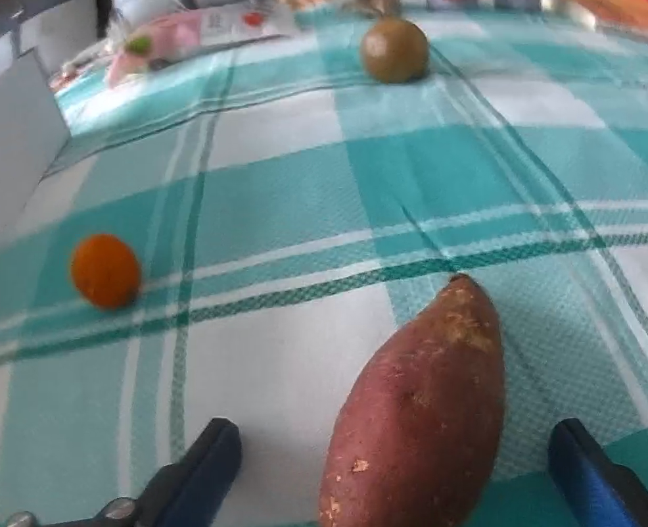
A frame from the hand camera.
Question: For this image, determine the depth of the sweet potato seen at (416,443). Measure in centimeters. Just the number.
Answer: 7

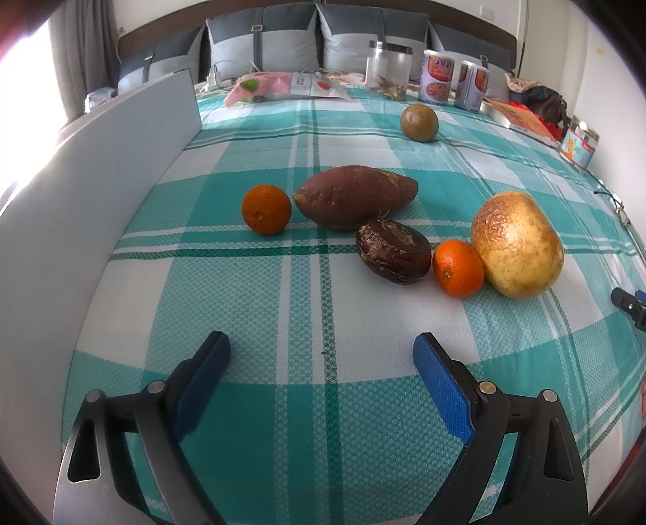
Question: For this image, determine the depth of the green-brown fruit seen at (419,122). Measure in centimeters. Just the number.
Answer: 24

